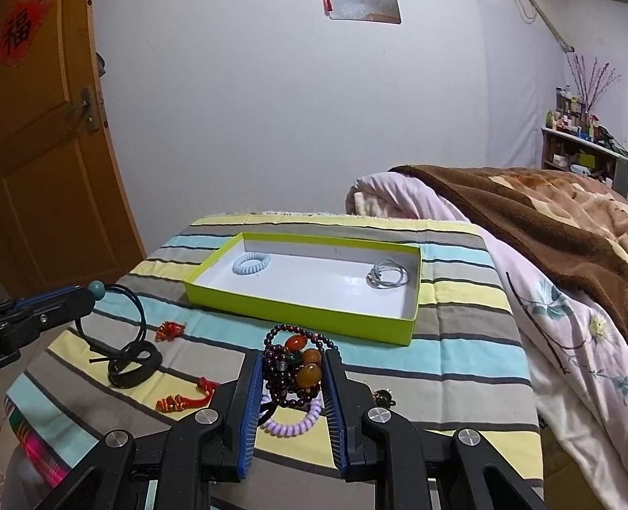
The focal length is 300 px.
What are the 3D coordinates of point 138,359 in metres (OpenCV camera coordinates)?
(-0.194, 0.113, 0.275)

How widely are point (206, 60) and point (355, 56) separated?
69.5 cm

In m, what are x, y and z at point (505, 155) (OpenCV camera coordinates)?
(1.320, -0.707, 1.660)

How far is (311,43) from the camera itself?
3.773 ft

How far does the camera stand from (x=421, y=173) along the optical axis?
2.482ft

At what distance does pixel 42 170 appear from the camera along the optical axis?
0.814 meters

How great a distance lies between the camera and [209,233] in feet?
1.835

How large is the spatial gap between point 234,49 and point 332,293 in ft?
4.202

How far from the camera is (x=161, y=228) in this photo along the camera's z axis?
1395 mm

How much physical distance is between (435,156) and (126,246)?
1630mm

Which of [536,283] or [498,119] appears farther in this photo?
[498,119]

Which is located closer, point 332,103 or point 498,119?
point 332,103

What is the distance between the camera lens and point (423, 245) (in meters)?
0.442

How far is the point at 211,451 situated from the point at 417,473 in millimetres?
50

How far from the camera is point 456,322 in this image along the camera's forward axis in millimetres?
289

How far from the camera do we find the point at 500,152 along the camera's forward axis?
163.6 centimetres

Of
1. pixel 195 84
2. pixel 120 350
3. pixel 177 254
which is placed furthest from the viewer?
pixel 195 84
